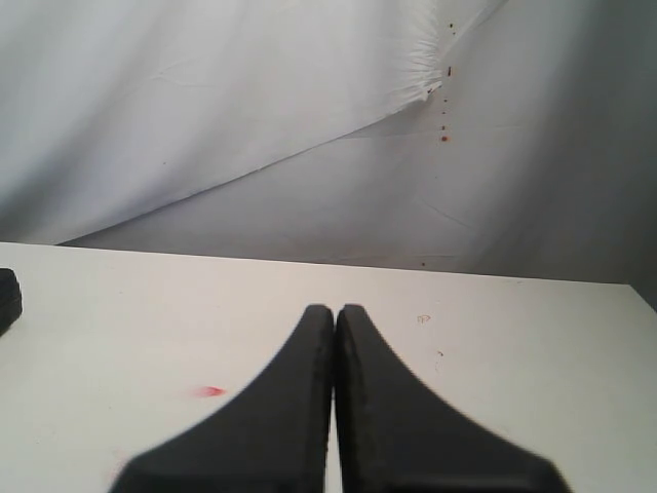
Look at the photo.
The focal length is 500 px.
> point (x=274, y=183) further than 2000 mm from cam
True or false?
false
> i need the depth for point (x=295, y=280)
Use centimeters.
65.4 cm
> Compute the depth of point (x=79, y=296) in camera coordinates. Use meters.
0.605 m
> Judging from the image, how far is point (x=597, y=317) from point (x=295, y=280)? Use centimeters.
36.5 cm
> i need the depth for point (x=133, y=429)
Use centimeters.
41.4 cm
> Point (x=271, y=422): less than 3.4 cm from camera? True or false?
false
